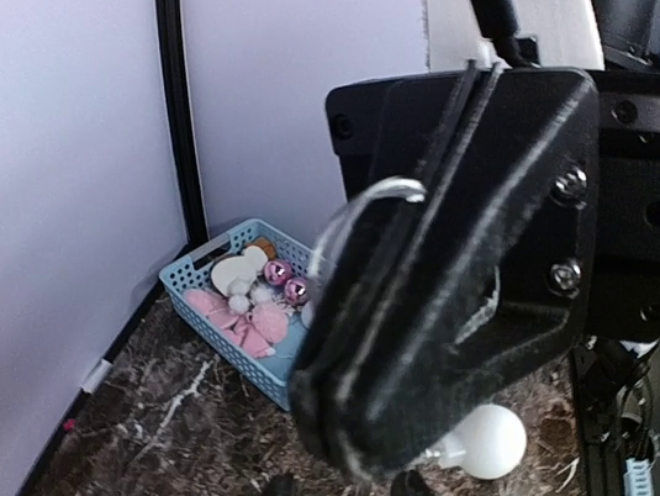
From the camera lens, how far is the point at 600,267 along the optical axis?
9.3 centimetres

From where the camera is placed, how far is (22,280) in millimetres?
427

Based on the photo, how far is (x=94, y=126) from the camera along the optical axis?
510 millimetres

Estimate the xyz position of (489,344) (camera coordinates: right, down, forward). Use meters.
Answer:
(0.030, 0.018, 0.073)

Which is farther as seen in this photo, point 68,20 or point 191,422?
point 191,422

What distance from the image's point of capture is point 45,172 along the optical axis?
17.27 inches

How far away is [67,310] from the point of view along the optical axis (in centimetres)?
51.6

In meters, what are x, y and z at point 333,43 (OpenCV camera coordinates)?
(0.005, -0.298, 0.571)

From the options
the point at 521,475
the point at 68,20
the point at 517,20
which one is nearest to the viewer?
the point at 517,20

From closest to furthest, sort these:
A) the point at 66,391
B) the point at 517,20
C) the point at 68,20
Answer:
the point at 517,20
the point at 68,20
the point at 66,391

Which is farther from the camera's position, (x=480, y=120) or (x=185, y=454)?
(x=185, y=454)

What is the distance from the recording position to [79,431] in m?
0.481

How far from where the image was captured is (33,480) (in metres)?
0.410

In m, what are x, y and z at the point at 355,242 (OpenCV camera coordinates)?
(0.004, -0.001, 0.061)

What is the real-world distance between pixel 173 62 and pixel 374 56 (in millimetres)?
327

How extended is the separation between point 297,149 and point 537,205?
65.6cm

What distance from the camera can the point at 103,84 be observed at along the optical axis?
0.503m

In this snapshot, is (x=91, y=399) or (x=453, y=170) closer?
(x=453, y=170)

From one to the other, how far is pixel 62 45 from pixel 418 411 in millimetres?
565

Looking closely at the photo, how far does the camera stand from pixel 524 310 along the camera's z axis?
88 mm

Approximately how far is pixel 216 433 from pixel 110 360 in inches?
9.28

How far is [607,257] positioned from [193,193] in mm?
780

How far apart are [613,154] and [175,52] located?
68.6cm
